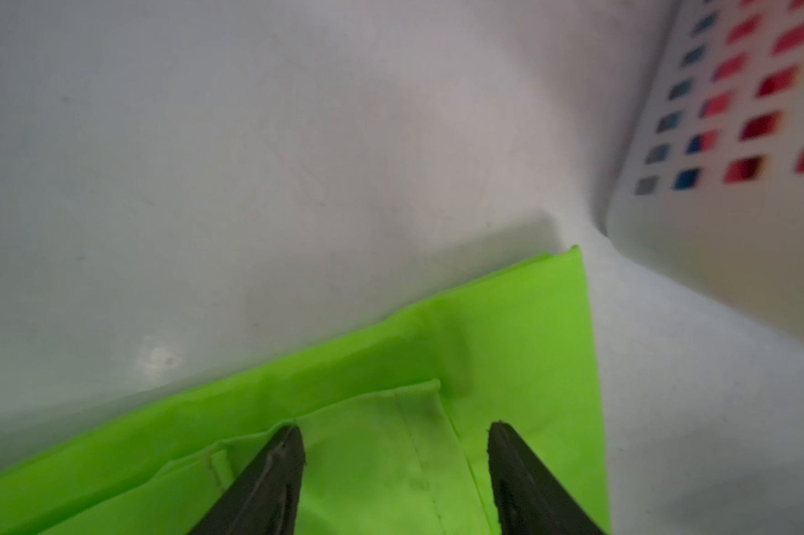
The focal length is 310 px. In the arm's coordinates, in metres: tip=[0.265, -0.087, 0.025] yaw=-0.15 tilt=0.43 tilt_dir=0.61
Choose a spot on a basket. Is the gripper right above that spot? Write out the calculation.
Basket: at (692, 187)
Where the gripper would land: (373, 415)
Gap right in the picture ≈ 0.090 m
Gap up in the picture ≈ 0.071 m
Picture right, in the arm's axes = (cos(yaw), sin(yaw)) = (cos(-0.15), sin(-0.15)) = (0.989, -0.149)
Picture up, in the arm's axes = (-sin(yaw), cos(yaw)) = (0.149, 0.989)
Move = gap right * picture right + gap up * picture up = 0.090 * (0.989, -0.149) + 0.071 * (0.149, 0.989) = (0.100, 0.057) m
Goal = tip + move = (0.265, -0.087) + (0.100, 0.057) = (0.365, -0.030) m
Distance to move = sqrt(0.100^2 + 0.057^2) = 0.115 m
Lined up (within 0.02 m)? 0.115 >= 0.02, so no
